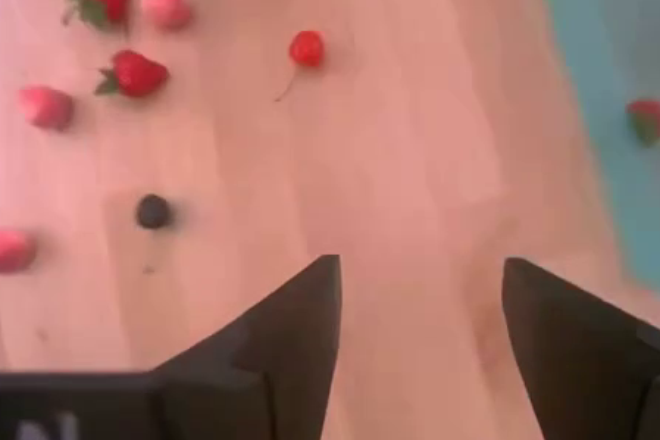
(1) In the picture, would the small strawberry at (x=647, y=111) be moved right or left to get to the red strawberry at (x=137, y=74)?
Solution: left
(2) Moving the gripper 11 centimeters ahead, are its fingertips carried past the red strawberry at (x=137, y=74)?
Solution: no
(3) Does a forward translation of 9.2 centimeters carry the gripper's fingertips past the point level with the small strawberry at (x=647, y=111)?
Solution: no
